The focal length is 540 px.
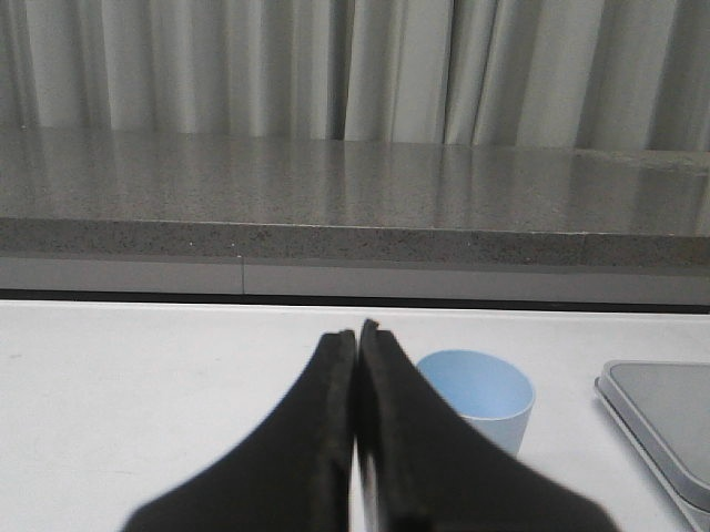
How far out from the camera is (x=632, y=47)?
113.9 cm

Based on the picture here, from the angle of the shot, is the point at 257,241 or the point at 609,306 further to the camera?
the point at 609,306

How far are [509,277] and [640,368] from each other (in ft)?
0.62

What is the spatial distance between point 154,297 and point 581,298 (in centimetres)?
48.7

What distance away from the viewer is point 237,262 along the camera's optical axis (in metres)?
0.60

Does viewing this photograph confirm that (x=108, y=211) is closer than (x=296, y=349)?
No

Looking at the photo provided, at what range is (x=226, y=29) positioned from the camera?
1.09 meters

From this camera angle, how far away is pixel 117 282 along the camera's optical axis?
608 millimetres

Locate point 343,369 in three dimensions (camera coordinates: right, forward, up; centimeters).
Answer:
(-0.2, 10.4, -2.5)

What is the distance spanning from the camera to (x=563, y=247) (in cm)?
60.3

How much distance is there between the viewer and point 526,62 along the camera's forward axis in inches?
45.52

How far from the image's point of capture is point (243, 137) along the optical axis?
111.3cm

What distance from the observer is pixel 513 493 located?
0.06 m

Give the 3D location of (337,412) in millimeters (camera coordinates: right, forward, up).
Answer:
(-3, 87, -27)

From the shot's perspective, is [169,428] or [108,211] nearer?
[169,428]

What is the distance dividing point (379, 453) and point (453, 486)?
1.9 centimetres

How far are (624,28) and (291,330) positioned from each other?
100.1 centimetres
